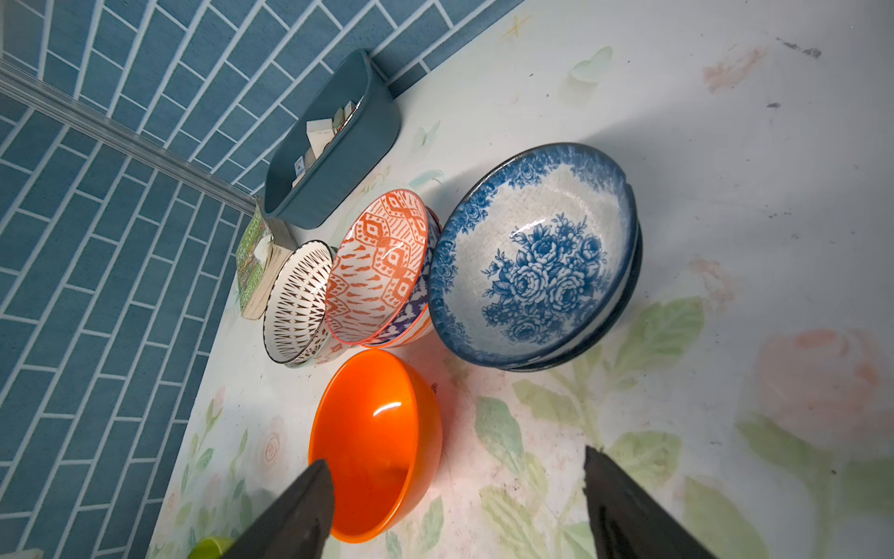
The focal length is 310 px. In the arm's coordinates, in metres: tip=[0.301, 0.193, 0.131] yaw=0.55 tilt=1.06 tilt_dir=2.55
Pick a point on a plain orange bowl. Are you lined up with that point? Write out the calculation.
Plain orange bowl: pixel (377, 437)
Going straight down, the gripper lands at: (580, 463)
Gap right in the image ~ -0.154 m
Gap up in the image ~ 0.015 m
Image right, in the arm's axes = (cos(yaw), sin(yaw)) = (cos(0.55), sin(0.55)) = (0.853, 0.523)
Image up, in the arm's axes = (-sin(yaw), cos(yaw)) = (-0.523, 0.853)
Move = gap right * image right + gap up * image up = -0.154 * (0.853, 0.523) + 0.015 * (-0.523, 0.853) = (-0.139, -0.068) m
Target = tip + move = (0.301, 0.193) + (-0.139, -0.068) = (0.162, 0.125) m
Distance to move = sqrt((-0.139)**2 + (-0.068)**2) = 0.155 m
Lined up (within 0.02 m)? 0.155 >= 0.02, so no
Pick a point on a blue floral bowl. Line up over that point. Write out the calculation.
Blue floral bowl: pixel (538, 237)
Going straight down, the gripper lands at: (580, 463)
Gap right in the image ~ 0.005 m (as if seen from straight overhead; perspective puts the point's pixel left of the landing spot)
Gap up in the image ~ 0.126 m
Image right, in the arm's axes = (cos(yaw), sin(yaw)) = (cos(0.55), sin(0.55)) = (0.853, 0.523)
Image up, in the arm's axes = (-sin(yaw), cos(yaw)) = (-0.523, 0.853)
Move = gap right * image right + gap up * image up = 0.005 * (0.853, 0.523) + 0.126 * (-0.523, 0.853) = (-0.062, 0.110) m
Target = tip + move = (0.301, 0.193) + (-0.062, 0.110) = (0.239, 0.303) m
Distance to move = sqrt((-0.062)**2 + 0.110**2) = 0.126 m
Lined up before the move (within 0.02 m)? 0.126 >= 0.02, so no
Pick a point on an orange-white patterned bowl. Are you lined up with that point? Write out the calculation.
Orange-white patterned bowl: pixel (377, 266)
Going straight down, the gripper lands at: (580, 463)
Gap right in the image ~ -0.146 m
Gap up in the image ~ 0.150 m
Image right, in the arm's axes = (cos(yaw), sin(yaw)) = (cos(0.55), sin(0.55)) = (0.853, 0.523)
Image up, in the arm's axes = (-sin(yaw), cos(yaw)) = (-0.523, 0.853)
Move = gap right * image right + gap up * image up = -0.146 * (0.853, 0.523) + 0.150 * (-0.523, 0.853) = (-0.203, 0.052) m
Target = tip + move = (0.301, 0.193) + (-0.203, 0.052) = (0.098, 0.245) m
Distance to move = sqrt((-0.203)**2 + 0.052**2) = 0.210 m
Lined up (within 0.02 m)? 0.210 >= 0.02, so no
